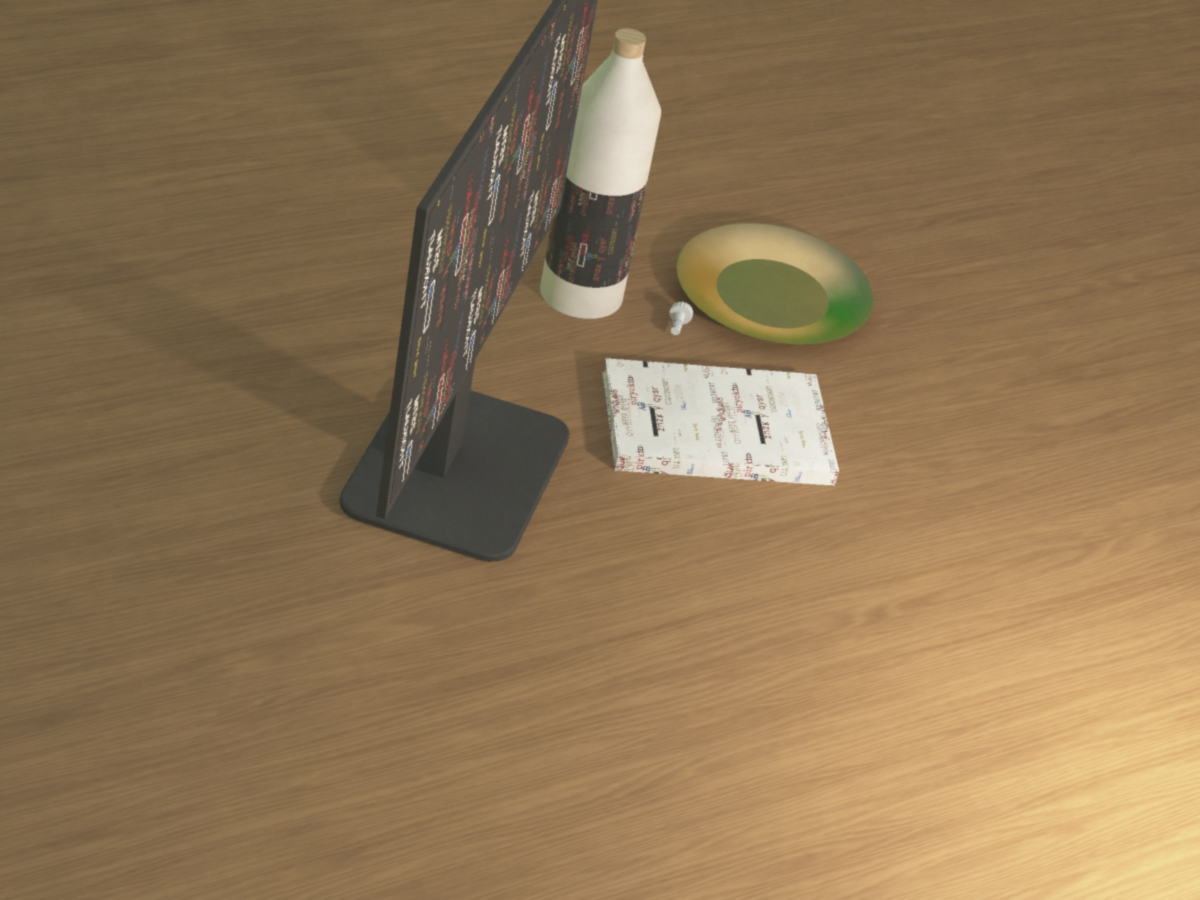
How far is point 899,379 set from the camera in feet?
7.985

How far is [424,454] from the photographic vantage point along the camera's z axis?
7.137 ft

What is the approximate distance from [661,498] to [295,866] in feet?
1.881

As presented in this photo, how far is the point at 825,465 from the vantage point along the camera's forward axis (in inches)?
89.61

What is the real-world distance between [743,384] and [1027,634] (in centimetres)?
39.3

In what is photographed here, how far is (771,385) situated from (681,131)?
1.610ft

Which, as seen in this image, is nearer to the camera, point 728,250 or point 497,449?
point 497,449

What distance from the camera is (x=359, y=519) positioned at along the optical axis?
6.998 ft

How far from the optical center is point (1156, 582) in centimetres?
225.1

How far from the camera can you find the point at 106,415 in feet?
7.195

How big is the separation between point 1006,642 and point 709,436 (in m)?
0.353

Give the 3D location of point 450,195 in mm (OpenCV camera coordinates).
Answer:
(-115, -195, 1792)

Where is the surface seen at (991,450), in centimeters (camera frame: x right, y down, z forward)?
(39.6, 0.1, 236.7)

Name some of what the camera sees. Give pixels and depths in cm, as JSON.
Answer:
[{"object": "book", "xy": [718, 422], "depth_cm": 230.1}, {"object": "bolt", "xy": [680, 316], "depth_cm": 242.8}]

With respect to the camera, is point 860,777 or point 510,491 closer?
point 860,777

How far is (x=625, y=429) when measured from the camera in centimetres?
226.9

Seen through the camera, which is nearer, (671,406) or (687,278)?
(671,406)

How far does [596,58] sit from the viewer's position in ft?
9.284
